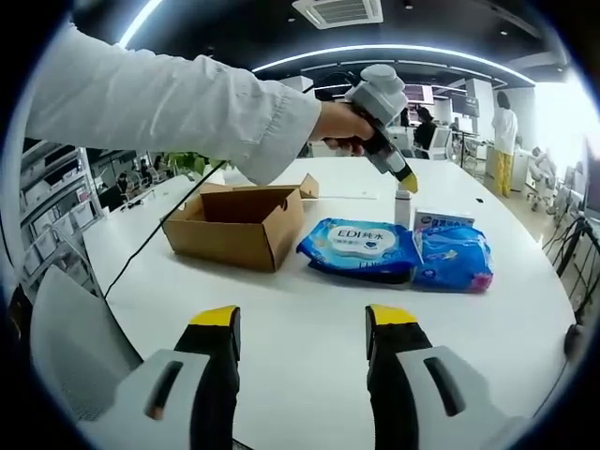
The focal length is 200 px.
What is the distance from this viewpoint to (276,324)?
8.81 inches

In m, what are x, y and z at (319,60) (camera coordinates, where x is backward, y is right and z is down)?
(-3.685, 0.441, -4.013)

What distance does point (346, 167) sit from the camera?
0.865 m

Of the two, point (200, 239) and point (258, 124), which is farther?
point (200, 239)

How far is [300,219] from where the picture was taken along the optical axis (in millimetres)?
407

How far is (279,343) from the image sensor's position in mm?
198

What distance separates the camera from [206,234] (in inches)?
12.83

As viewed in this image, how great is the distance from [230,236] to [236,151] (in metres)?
0.177

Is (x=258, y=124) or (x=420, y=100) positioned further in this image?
(x=420, y=100)

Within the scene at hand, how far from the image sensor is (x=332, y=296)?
25.3cm

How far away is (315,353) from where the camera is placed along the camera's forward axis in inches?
7.14

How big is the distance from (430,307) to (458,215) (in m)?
0.174

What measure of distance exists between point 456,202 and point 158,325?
71.8 centimetres

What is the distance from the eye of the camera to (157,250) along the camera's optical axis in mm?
427

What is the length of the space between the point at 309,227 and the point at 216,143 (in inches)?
11.89

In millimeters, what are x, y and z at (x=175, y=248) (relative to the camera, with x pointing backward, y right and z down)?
(-398, -297, 63)

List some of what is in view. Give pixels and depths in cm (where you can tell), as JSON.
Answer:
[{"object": "white table", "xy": [281, 319], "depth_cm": 23.1}, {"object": "blue-and-white plastic pack", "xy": [455, 258], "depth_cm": 20.2}, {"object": "white sleeve", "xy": [170, 103]}, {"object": "small white carton", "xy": [443, 221], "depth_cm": 27.4}, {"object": "blue wet-wipe pack", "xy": [361, 248], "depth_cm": 27.8}]

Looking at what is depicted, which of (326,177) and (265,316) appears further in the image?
(326,177)
